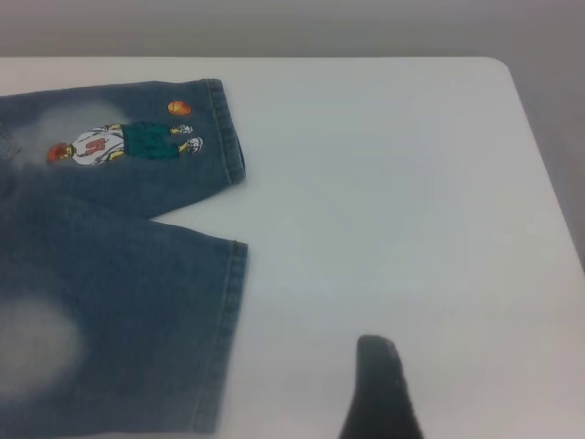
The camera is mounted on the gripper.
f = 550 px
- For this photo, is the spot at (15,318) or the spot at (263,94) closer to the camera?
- The spot at (15,318).
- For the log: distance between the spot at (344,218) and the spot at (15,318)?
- Around 31.7 cm.
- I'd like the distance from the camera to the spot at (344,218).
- Around 56.8 cm.
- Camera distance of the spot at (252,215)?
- Around 57.2 cm.
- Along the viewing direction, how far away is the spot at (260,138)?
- Around 64.3 cm.
